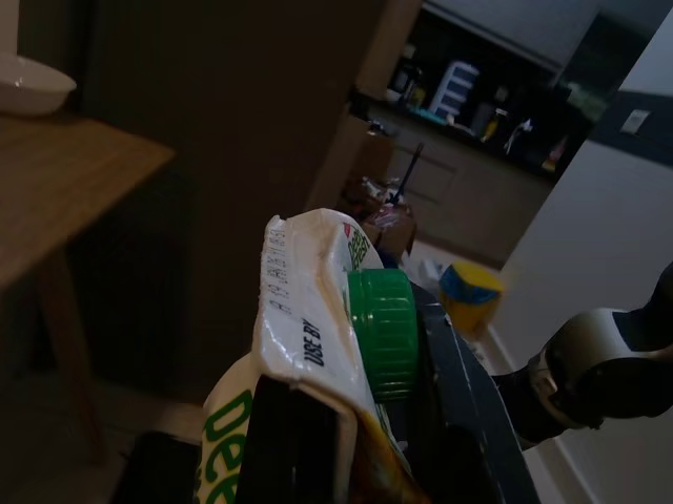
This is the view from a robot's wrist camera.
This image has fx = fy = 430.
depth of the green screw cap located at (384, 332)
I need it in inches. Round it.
That's 3 inches.

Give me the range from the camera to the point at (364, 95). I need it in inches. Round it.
The depth is 35 inches.

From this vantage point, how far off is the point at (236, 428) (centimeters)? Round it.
I'd say 8 centimeters.

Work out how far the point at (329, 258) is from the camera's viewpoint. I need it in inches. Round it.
That's 3 inches.

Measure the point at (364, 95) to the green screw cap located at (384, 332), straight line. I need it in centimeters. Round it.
Roughly 88 centimeters.

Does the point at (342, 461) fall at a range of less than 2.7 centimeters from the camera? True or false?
false

